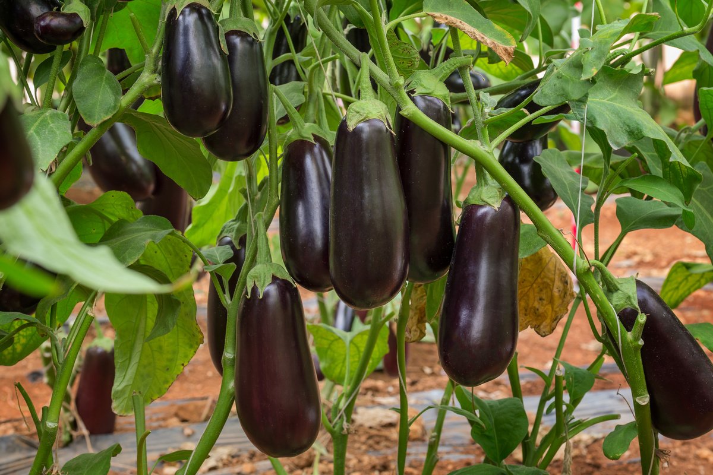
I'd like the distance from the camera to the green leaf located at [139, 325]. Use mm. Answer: Its depth is about 1271mm.
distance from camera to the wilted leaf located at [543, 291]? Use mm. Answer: Roughly 1235mm.
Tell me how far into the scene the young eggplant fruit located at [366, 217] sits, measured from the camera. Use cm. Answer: I'd say 89.9cm.
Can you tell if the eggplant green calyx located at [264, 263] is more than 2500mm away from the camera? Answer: no
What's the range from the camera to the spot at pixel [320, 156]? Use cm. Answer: Approximately 102.0cm.
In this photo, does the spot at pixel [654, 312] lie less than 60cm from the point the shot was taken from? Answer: no
